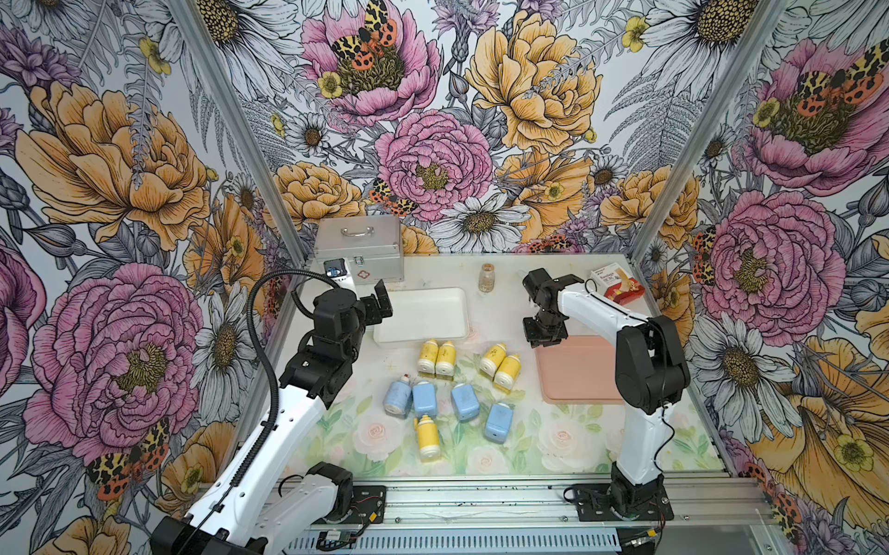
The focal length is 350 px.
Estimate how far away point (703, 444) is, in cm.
84.0
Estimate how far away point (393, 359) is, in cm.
98.3
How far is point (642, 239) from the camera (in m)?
1.200
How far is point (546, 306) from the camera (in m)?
0.755
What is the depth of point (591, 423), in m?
0.870
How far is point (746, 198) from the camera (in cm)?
80.6
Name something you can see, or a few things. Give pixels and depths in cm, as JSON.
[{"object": "small glass bottle", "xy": [486, 278], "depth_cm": 111.6}]
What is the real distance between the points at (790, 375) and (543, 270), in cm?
52.9
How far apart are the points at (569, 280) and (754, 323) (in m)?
0.450
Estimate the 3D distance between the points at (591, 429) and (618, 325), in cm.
41.8
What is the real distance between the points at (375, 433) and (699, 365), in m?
0.884
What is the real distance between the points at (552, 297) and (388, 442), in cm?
51.4
